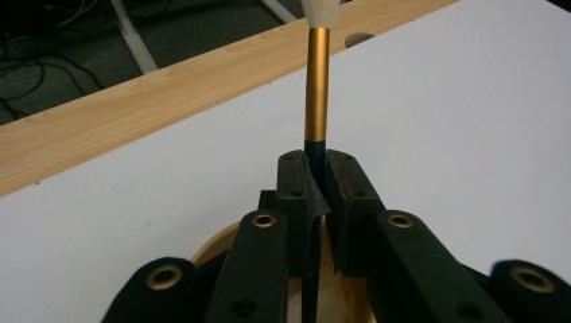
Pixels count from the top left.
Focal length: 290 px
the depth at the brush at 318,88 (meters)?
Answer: approximately 0.103 m
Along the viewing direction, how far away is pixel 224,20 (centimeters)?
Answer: approximately 154.3 cm
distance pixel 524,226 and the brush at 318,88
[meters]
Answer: approximately 0.209 m
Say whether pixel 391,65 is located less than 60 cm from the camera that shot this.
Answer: yep
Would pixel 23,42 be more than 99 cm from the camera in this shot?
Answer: yep
